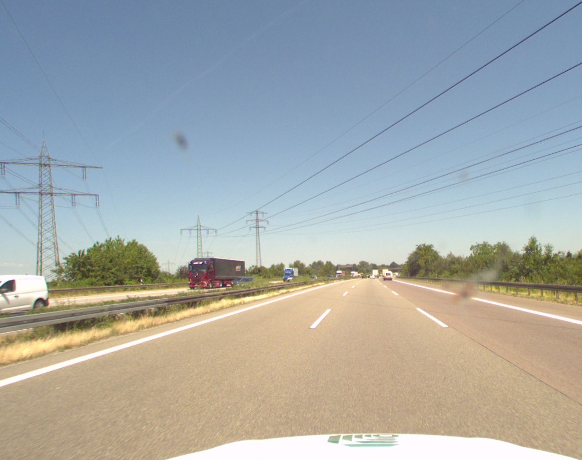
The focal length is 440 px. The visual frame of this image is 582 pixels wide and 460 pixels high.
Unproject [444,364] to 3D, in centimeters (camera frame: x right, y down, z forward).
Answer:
(255, 219, 677)

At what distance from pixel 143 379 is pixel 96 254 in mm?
52868

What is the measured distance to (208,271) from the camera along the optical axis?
57.1 m

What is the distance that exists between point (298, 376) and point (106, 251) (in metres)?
53.8

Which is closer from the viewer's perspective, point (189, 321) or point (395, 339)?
point (395, 339)

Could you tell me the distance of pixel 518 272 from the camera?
34.6 meters

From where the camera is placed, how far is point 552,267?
103 feet

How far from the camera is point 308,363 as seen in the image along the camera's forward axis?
24.0 feet

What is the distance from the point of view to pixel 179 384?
630cm

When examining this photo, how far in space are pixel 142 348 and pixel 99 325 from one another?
4029 mm

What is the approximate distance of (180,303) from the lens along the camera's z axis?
19.1 m

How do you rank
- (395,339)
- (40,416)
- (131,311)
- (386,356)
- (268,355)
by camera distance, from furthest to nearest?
(131,311) → (395,339) → (268,355) → (386,356) → (40,416)

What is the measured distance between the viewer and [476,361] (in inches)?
265

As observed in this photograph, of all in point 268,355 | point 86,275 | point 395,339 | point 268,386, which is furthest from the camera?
point 86,275

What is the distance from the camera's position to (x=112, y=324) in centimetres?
1343

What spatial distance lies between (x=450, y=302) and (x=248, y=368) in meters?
15.6

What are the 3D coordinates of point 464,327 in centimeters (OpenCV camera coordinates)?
(470, 259, 1103)

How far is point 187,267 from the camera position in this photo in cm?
8179

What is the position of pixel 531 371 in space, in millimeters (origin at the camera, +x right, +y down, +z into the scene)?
(3555, 2054, 5848)

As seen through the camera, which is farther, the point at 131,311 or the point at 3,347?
the point at 131,311

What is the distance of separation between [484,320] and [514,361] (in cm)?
631

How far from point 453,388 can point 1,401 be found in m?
5.75
